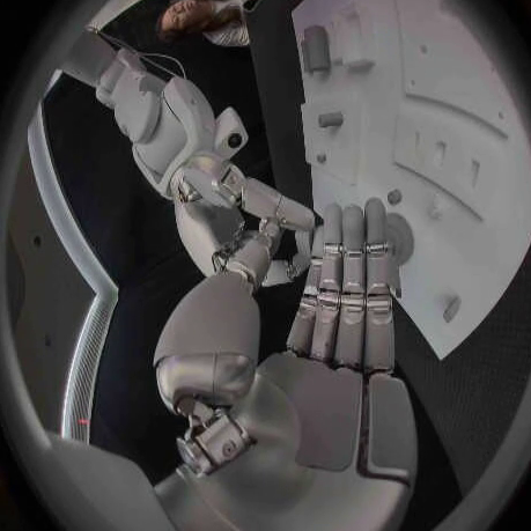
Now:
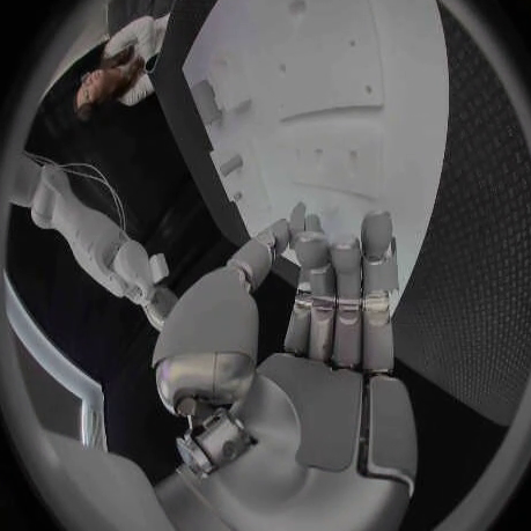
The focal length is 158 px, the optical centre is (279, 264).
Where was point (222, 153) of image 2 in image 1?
[321, 104]
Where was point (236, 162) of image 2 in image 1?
[336, 119]
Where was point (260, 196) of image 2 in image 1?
[351, 166]
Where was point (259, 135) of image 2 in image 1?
[373, 102]
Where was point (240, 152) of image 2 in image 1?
[341, 110]
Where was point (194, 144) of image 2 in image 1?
[280, 93]
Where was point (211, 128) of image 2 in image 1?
[309, 79]
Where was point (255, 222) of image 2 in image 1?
[328, 195]
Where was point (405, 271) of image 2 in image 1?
[479, 311]
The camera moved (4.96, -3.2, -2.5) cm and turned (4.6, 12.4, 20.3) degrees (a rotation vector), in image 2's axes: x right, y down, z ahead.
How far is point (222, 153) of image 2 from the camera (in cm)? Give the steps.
In image 1: (321, 104)
Lens distortion: too large to triangulate
Depth by eye ≈ 25.9 cm
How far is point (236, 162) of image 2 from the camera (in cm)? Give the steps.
In image 1: (336, 119)
Lens distortion: too large to triangulate
Depth by eye ≈ 22.1 cm
